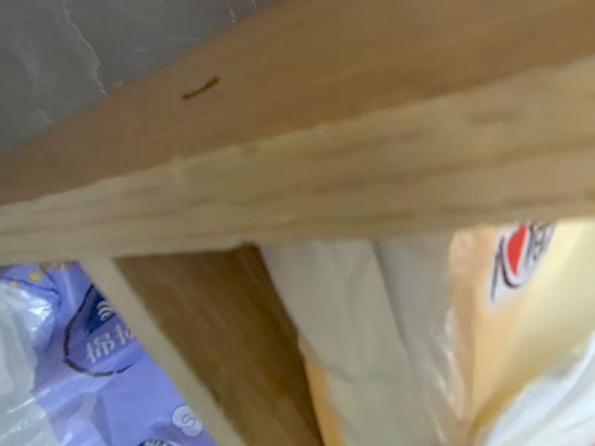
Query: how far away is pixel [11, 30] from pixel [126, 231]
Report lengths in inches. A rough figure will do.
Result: 8 in
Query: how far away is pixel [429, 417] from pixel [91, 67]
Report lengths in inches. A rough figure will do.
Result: 9 in
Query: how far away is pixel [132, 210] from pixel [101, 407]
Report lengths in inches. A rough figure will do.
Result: 6 in
